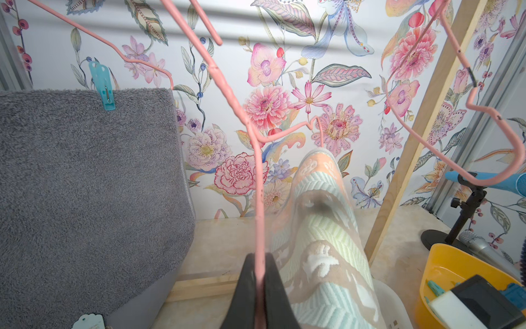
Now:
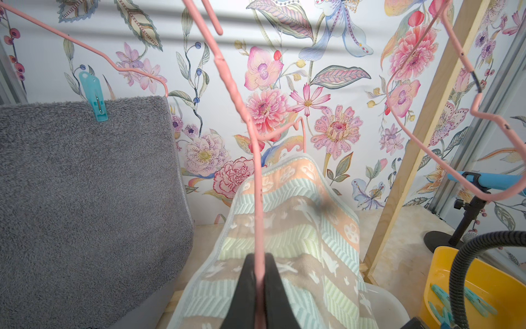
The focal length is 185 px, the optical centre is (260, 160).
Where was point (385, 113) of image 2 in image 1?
[385, 113]
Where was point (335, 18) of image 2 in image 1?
[337, 17]
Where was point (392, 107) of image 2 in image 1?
[391, 107]
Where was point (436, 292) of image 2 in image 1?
[431, 288]
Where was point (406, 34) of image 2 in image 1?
[406, 35]
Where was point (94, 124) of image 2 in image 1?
[102, 112]
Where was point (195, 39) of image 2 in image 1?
[200, 35]
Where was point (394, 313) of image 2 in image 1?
[392, 306]
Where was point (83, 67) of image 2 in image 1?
[89, 59]
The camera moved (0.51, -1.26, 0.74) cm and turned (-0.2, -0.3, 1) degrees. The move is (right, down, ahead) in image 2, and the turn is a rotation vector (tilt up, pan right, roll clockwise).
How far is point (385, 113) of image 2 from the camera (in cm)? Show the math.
In image 1: (385, 113)
Lens distortion: small
Corrected for the turn = (385, 113) rotated by (0.2, 0.3, -1) degrees = (386, 110)
Disparity in y = 110 - 113 = -3 px, too small to triangulate
Depth by eye ≈ 53.0 cm
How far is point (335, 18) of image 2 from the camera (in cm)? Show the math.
In image 1: (337, 17)
Lens distortion: small, but non-square pixels can throw off triangulation
Depth by eye ≈ 41.1 cm
